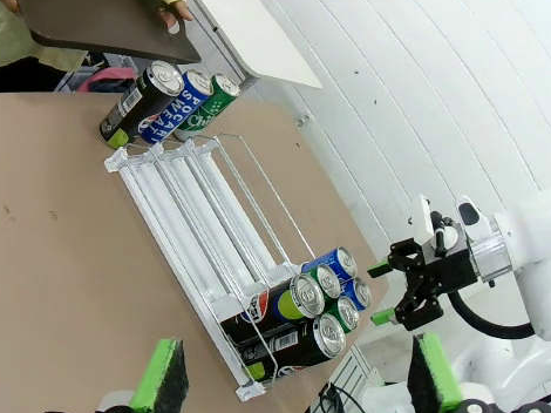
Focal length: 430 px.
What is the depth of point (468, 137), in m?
1.67
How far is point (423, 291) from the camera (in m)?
0.54
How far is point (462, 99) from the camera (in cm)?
164.7
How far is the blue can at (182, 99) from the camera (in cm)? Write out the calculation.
Real span ≈ 13.5 cm
Opposite edges: (143, 139), (207, 75)
Span in the image = √((207 - 143)² + (139 - 75)²) = 91 px
Distance = focal length × real span / span in the image = 430 × 13.5 / 91 = 63.8 cm
